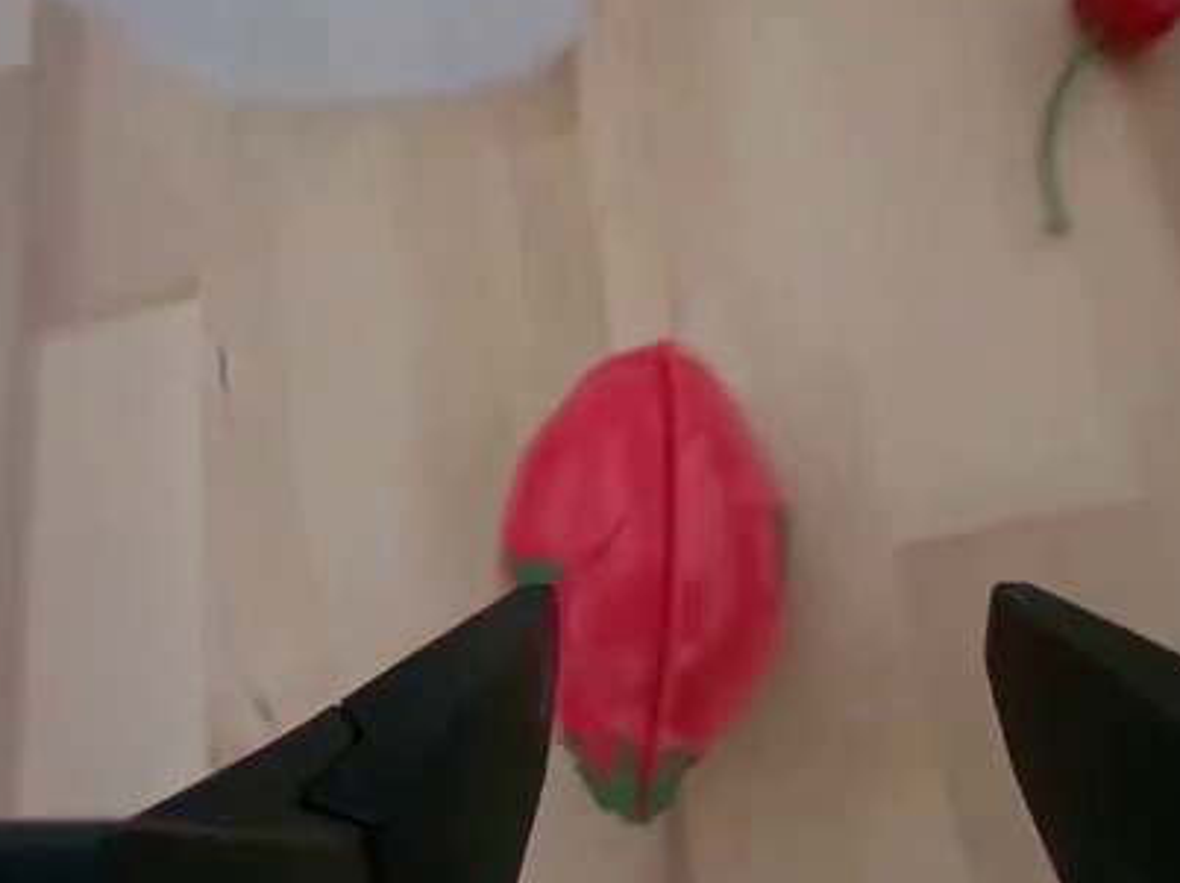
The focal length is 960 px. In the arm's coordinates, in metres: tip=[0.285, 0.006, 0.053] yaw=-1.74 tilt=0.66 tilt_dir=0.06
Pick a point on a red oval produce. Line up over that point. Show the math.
Red oval produce: at (650, 576)
Spot straight below the gripper: (824, 665)
Gap right in the picture ≈ -0.023 m
Gap up in the picture ≈ 0.009 m
Picture right, in the arm's axes = (cos(yaw), sin(yaw)) = (cos(-1.74), sin(-1.74)) = (-0.168, -0.986)
Picture up, in the arm's axes = (-sin(yaw), cos(yaw)) = (0.986, -0.168)
Move = gap right · picture right + gap up · picture up = -0.023 · (-0.168, -0.986) + 0.009 · (0.986, -0.168) = (0.013, 0.021) m
Target = tip + move = (0.285, 0.006) + (0.013, 0.021) = (0.298, 0.027) m
Distance to move = √(0.013² + 0.021²) = 0.025 m
Already lined up (within 0.02 m)? 0.025 ≥ 0.02, so no
